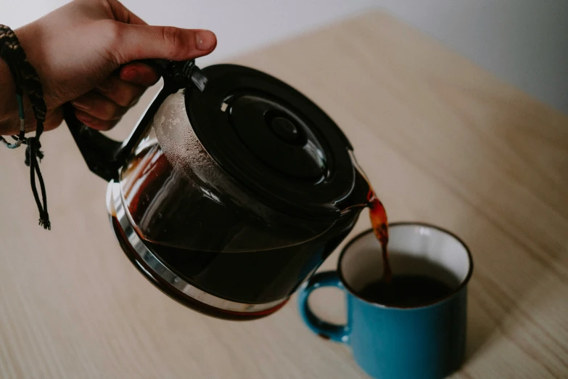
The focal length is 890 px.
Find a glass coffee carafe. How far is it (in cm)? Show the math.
Location: (226, 189)
Endpoints: (65, 119), (346, 234)
Size in the image = sqrt((346 - 65)**2 + (234 - 119)**2) = 304 px
Physical size ~ 19.2 cm
Distance from the camera = focal length * physical size / size in the image = 890 * 19.2 / 304 = 56.2 cm
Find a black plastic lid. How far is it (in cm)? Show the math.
Location: (272, 140)
Endpoints: (204, 72), (344, 198)
Size in the image = sqrt((344 - 204)**2 + (198 - 72)**2) = 188 px
Physical size ~ 11.9 cm
Distance from the camera = focal length * physical size / size in the image = 890 * 11.9 / 188 = 56.3 cm
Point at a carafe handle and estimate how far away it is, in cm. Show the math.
Location: (118, 151)
Endpoints: (85, 160), (194, 64)
Size in the image = sqrt((194 - 85)**2 + (160 - 64)**2) = 145 px
Physical size ~ 9.7 cm
Distance from the camera = focal length * physical size / size in the image = 890 * 9.7 / 145 = 59.5 cm
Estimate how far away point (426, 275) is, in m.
0.648
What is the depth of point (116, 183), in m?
0.604
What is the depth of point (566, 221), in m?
0.714
